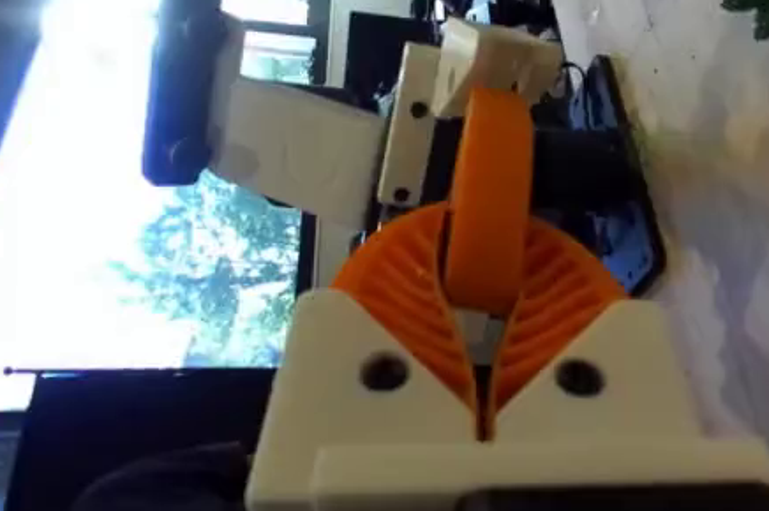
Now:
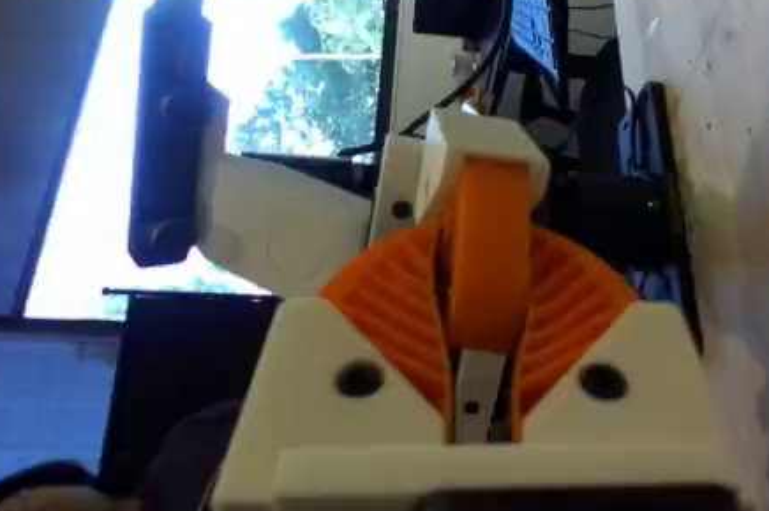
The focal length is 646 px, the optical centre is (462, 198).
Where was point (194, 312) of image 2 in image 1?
[111, 389]
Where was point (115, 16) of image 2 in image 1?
[29, 92]
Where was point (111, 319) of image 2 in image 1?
[9, 410]
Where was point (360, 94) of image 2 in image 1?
hidden
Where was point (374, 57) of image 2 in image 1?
hidden
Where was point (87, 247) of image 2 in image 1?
out of view
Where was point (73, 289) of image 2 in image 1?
out of view
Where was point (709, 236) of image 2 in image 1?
[665, 163]
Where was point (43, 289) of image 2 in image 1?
out of view
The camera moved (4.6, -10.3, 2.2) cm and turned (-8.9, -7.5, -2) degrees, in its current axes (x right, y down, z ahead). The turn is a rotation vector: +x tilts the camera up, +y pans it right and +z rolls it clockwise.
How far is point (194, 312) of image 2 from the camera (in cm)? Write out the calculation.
Match in image 1: (111, 389)
Lens distortion: small
Corrected for the turn = (111, 389) rotated by (8.9, 7.5, 2) degrees = (218, 266)
Disparity in y = 266 - 312 = -46 px
Pixels from centre = 266 - 198 = 68 px
Depth = (focal length * move down - pixels from centre * move ahead) / disparity = (646 * (-10.3) - 68 * 2.2) / (-46) = (-6653.8 - 149.6) / (-46) = -6803.4 / (-46) = 147.9 cm
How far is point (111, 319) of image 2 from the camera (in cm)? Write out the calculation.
Match in image 1: (9, 410)
Lens distortion: small
Corrected for the turn = (9, 410) rotated by (8.9, 7.5, 2) degrees = (133, 279)
Disparity in y = 279 - 319 = -40 px
Pixels from centre = 279 - 198 = 81 px
Depth = (focal length * move down - pixels from centre * move ahead) / disparity = (646 * (-10.3) - 81 * 2.2) / (-40) = (-6653.8 - 178.2) / (-40) = -6832 / (-40) = 170.8 cm
